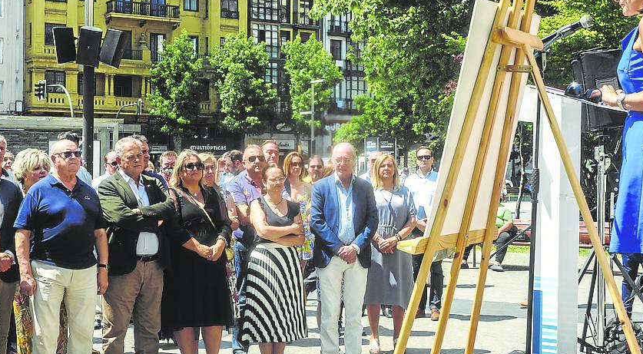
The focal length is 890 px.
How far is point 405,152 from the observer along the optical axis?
57.4 metres

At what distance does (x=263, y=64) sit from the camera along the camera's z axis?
6088cm

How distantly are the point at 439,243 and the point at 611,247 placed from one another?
1156mm

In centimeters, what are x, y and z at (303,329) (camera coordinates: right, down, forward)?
(-16, 136, 794)

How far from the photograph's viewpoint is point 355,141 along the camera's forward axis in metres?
60.9

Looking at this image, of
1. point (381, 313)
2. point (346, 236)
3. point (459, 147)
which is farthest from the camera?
point (381, 313)

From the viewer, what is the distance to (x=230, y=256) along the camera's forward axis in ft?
31.5

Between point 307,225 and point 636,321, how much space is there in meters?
3.83

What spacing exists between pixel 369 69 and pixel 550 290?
25811 mm

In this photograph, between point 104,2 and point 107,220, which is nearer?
point 107,220

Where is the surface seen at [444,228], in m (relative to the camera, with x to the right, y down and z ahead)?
(0.57, 0.24, 4.11)

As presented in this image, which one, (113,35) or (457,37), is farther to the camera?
(457,37)

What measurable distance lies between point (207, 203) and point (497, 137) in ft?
11.9

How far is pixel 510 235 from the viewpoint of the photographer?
17456 mm

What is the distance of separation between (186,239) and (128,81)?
183 feet

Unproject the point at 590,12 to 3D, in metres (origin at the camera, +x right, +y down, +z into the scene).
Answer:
(6.58, -4.03, 21.92)

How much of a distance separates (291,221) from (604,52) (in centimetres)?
297

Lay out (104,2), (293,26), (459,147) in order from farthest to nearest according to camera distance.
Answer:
1. (293,26)
2. (104,2)
3. (459,147)

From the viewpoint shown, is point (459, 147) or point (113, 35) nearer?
point (459, 147)

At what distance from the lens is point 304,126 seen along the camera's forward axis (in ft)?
215

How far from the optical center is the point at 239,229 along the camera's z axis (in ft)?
29.4

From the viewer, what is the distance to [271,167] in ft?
26.4

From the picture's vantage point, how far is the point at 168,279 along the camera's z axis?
754 cm
